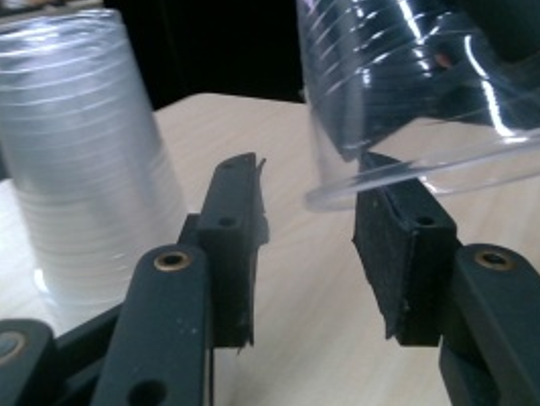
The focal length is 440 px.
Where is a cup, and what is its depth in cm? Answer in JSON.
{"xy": [55, 65], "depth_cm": 13.5}
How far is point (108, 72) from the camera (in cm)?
14.6
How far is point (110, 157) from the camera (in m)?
0.15
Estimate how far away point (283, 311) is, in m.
0.27
